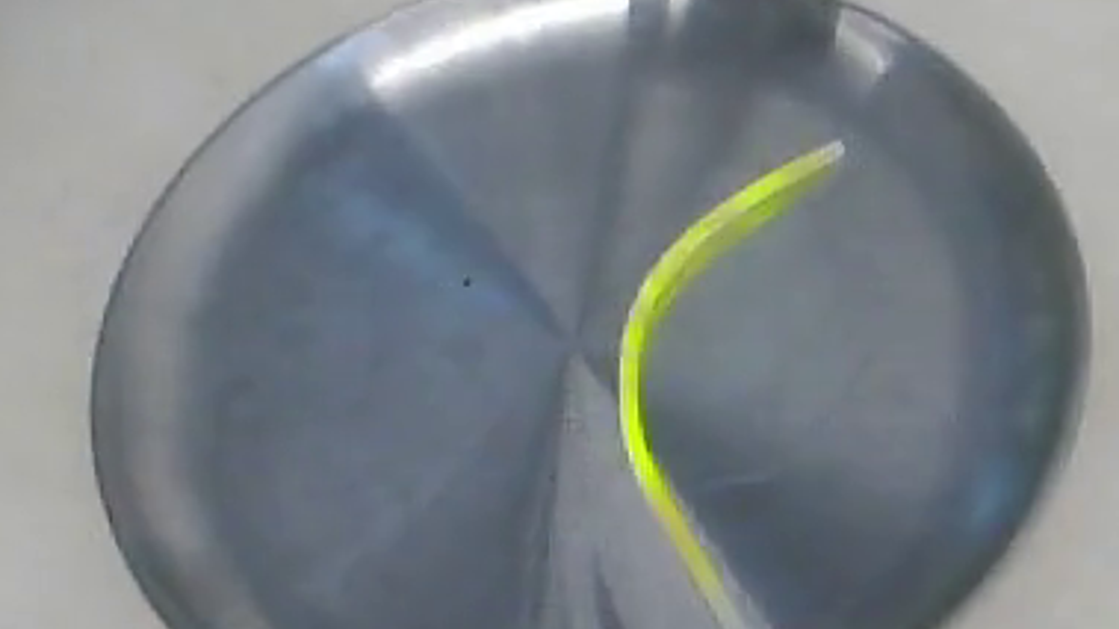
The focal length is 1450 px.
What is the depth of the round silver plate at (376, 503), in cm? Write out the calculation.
True size ≈ 25.5 cm
Edge pixels: (95, 370), (1081, 356)
Size in pixels = √((1081 - 95)² + (370 - 356)²) = 986 px
Distance from the camera = focal length · true size / size in pixels = 1450 · 25.5 / 986 = 37.5 cm
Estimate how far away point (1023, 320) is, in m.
0.364
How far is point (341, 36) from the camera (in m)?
0.466
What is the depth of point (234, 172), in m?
0.428
